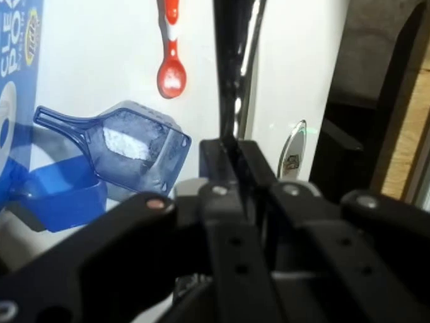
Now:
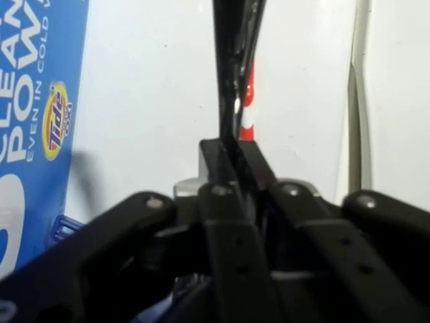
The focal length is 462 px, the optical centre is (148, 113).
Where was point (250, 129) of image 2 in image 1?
[174, 42]
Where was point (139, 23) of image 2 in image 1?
out of view
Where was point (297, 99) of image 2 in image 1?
[210, 19]
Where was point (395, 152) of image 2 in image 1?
[276, 57]
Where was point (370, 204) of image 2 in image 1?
on the gripper
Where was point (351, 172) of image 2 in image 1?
hidden
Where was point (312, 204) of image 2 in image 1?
on the gripper
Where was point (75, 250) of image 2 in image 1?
on the gripper
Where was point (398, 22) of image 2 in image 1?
out of view
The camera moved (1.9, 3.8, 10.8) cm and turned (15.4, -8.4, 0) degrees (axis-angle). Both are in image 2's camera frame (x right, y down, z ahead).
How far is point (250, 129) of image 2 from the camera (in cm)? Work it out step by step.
In image 1: (174, 42)
Lens distortion: small
Corrected for the turn = (174, 42) rotated by (-15.4, 8.4, 0) degrees = (243, 167)
Disparity in y = 167 - 129 = 38 px
Pixels from centre = 167 - 113 = 54 px
Depth = (focal length · move down - pixels from centre · move ahead) / disparity = (462 · 3.8 - 54 · 10.8) / 38 = (1755.6 - 583.2) / 38 = 1172.4 / 38 = 30.9 cm
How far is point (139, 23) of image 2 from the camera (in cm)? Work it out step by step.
In image 1: out of view, so can't triangulate
Depth by eye ≈ 33.1 cm
